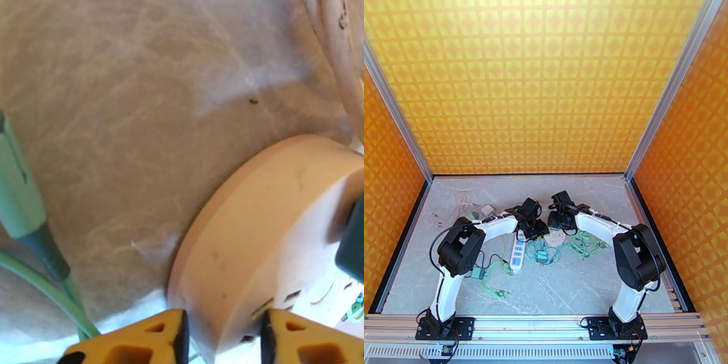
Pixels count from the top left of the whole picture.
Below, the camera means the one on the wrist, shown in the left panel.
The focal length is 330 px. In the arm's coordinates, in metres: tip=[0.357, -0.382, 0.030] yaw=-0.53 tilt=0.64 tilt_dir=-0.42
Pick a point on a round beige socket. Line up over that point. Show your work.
Round beige socket: pixel (270, 231)
Going straight down, the gripper lands at: (226, 314)
Gap right in the image: about 0.010 m
Gap up in the image: about 0.030 m
Image right, in the arm's axes = (cos(yaw), sin(yaw)) = (cos(-0.53), sin(-0.53)) = (0.863, -0.506)
Image up, in the arm's axes = (-sin(yaw), cos(yaw)) = (0.506, 0.863)
Move = gap right * image right + gap up * image up = 0.010 * (0.863, -0.506) + 0.030 * (0.506, 0.863) = (0.024, 0.021) m
New position = tip + move = (0.357, -0.382) + (0.024, 0.021) = (0.381, -0.361) m
Distance to move = sqrt(0.024^2 + 0.021^2) = 0.032 m
Lined up already (within 0.02 m)? 0.032 >= 0.02, so no
